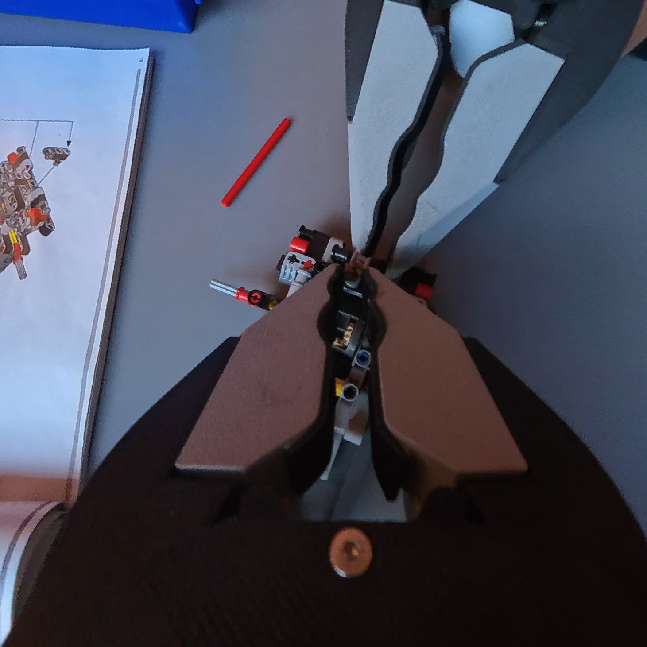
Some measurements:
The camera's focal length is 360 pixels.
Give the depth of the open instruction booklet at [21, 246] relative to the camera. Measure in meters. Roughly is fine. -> Close to 0.21 m.
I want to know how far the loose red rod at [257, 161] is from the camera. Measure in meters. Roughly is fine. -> Estimated at 0.20 m.
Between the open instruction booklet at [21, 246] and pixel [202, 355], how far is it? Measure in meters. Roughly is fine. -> Best guess: 0.12 m.
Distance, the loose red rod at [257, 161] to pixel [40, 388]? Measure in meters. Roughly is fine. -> I get 0.16 m.
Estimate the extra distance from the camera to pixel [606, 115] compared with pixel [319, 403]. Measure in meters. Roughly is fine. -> Just about 0.11 m.
